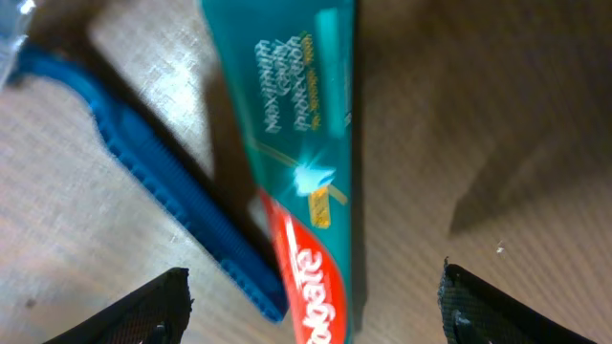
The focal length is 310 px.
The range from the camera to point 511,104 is 8.5 cm.
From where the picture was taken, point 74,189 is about 9.9 cm away.
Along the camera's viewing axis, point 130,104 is 8.4 cm out.
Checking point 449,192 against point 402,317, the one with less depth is point 449,192.
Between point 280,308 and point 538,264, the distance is 9.8 cm.
